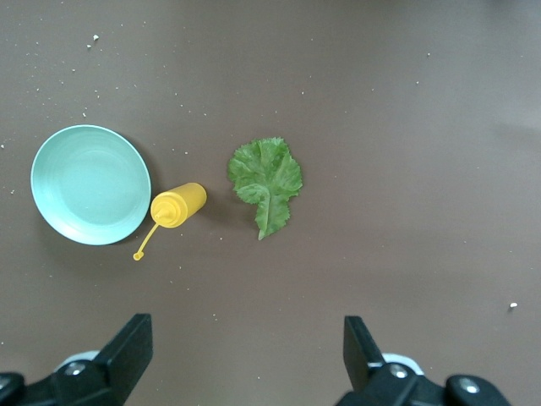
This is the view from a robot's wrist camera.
**If the yellow squeeze bottle at (177, 203) drifted to the left in the image, would it gain clearance from the lettuce leaf?**
yes

**Would tapping the yellow squeeze bottle at (177, 203) from the left move it closer to the middle of the image?**
yes

**Suppose the lens faces south horizontally: is the blue plate at (89, 178) more to the east or west of the image centre?**
east

